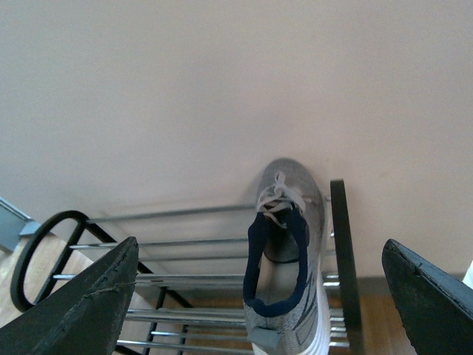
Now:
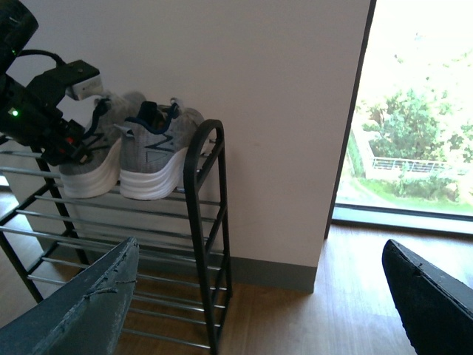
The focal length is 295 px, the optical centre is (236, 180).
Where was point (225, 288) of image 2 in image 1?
hidden
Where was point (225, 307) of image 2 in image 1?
hidden
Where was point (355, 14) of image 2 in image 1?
out of view
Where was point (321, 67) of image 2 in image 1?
[385, 79]
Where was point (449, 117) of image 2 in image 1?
out of view
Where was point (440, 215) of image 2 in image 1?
out of view
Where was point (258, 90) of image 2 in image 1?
[294, 131]
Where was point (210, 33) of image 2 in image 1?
[205, 84]
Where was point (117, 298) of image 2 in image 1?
on the gripper
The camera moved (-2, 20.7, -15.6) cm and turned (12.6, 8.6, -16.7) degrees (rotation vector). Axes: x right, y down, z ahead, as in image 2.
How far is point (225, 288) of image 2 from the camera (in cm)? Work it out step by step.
Match in image 1: hidden, so can't triangulate
Estimated depth ≈ 85.8 cm
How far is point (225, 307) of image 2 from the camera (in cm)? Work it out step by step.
Match in image 1: hidden, so can't triangulate
Estimated depth ≈ 82.4 cm
